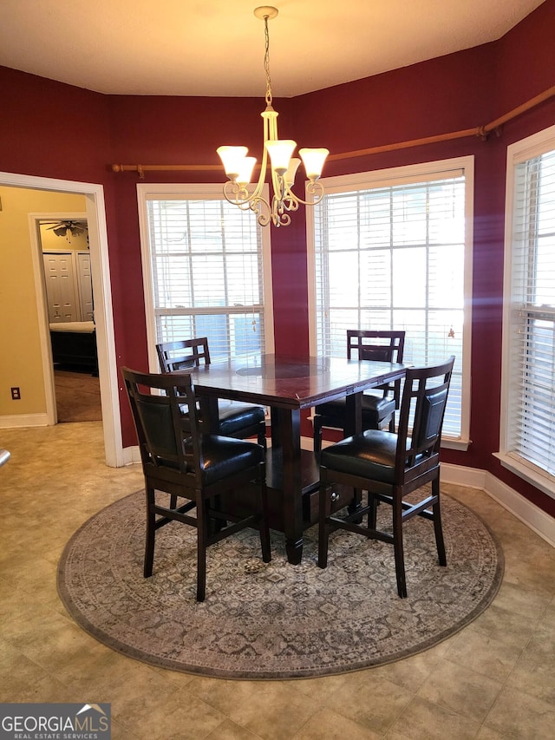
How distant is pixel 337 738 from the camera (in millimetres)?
1647

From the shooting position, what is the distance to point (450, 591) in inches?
94.1

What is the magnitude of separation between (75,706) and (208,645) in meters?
0.50

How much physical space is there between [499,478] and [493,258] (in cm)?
137

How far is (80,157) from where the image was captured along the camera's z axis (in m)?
3.85

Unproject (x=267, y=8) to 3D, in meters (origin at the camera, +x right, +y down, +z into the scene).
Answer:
(-0.05, -1.84, 2.77)

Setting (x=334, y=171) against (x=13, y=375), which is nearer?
(x=334, y=171)

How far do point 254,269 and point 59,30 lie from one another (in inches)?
77.4

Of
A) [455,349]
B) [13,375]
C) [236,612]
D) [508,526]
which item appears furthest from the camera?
[13,375]

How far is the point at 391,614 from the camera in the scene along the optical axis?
7.36ft

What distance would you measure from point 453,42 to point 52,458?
4.16 meters

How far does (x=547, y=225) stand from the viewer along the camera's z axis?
290 centimetres

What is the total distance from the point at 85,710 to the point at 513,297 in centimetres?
290

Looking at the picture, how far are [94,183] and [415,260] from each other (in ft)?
7.75

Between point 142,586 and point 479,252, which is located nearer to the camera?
point 142,586

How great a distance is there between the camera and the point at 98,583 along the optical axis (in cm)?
257

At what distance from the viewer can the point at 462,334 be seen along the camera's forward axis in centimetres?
356

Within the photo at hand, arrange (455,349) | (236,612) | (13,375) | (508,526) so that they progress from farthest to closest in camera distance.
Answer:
(13,375), (455,349), (508,526), (236,612)

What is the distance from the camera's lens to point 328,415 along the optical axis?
349 cm

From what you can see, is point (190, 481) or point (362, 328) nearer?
point (190, 481)

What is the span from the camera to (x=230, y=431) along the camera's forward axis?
3311 mm

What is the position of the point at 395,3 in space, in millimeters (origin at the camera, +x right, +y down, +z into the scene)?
(594, -1854, 2750)

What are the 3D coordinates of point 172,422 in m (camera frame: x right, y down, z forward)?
(-0.45, 0.22, 2.30)
